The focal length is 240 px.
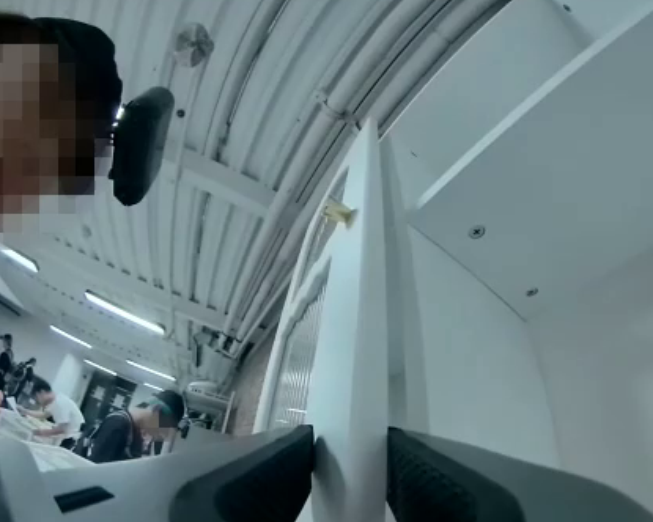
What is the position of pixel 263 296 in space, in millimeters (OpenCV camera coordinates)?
(-513, 277, 1891)

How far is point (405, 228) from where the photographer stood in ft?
0.642

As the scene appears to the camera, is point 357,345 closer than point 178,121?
Yes

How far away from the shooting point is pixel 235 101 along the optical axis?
1367 mm

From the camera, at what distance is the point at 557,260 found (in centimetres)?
19.0

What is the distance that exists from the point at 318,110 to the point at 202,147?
2.712 ft

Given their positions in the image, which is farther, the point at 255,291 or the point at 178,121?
the point at 255,291

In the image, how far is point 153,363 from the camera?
4054 mm

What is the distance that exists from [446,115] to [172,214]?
7.314 ft

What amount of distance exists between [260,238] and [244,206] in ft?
0.840

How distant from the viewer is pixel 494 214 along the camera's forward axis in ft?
0.592

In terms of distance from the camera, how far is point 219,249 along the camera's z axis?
7.216ft

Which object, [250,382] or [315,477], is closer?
[315,477]

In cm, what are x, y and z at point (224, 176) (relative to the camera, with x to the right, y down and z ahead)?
(-67.9, -57.3, 154.6)

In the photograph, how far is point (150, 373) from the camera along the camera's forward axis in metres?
3.985

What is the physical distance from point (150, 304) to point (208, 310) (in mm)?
787

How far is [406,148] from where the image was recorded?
16.87 inches

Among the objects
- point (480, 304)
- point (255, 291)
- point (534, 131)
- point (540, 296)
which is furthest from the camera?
point (255, 291)

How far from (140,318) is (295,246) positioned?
263.5 cm

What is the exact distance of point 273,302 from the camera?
1.919 m

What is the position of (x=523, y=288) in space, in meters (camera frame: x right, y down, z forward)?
(0.230, 0.023, 0.225)

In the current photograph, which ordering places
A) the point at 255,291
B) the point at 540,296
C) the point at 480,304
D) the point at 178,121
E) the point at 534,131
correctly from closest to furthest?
the point at 534,131 < the point at 480,304 < the point at 540,296 < the point at 178,121 < the point at 255,291

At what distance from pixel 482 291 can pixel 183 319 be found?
12.612 feet
